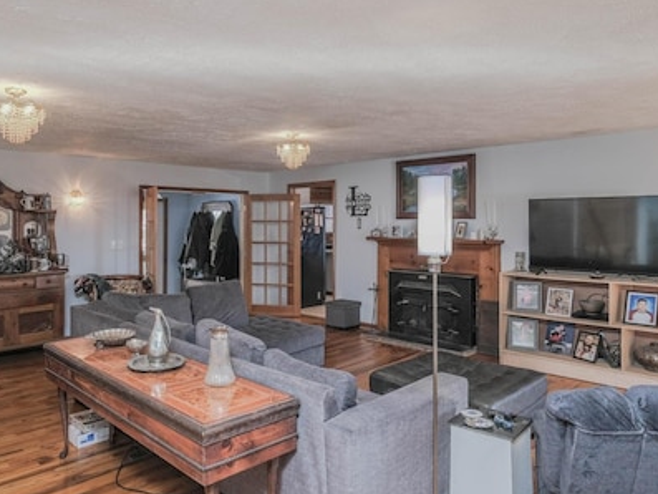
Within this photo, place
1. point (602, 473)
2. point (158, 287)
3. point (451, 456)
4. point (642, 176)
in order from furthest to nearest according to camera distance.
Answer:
point (158, 287) > point (642, 176) > point (451, 456) > point (602, 473)

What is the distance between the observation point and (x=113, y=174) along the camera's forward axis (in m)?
6.38

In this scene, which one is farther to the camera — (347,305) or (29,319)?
(347,305)

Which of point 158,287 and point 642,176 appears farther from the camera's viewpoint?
point 158,287

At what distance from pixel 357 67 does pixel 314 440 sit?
188 cm

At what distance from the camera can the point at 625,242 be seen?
15.4ft

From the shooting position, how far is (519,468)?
2.15 metres

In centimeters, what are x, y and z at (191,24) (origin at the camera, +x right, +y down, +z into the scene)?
(-58, -94, 207)

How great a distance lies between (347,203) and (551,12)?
16.9ft

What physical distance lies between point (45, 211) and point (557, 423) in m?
5.74

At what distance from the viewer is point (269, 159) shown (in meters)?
6.46

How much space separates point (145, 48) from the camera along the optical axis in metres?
2.36

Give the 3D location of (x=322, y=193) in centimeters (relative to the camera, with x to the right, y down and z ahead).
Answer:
(-12, -86, 787)

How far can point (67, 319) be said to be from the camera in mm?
5933

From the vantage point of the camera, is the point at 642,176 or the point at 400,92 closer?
the point at 400,92

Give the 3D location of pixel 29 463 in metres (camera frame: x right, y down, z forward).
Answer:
(-1.83, 1.31, 2.98)

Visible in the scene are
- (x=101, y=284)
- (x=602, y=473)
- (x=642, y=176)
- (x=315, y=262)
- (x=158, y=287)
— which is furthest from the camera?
(x=315, y=262)

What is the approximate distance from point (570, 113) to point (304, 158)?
2180 millimetres

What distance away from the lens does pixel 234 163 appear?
6856 millimetres

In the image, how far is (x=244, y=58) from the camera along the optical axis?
2517 millimetres

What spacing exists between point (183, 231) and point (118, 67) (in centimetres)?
636

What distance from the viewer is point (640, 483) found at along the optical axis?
1.73 metres

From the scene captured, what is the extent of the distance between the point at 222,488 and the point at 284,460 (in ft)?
1.79
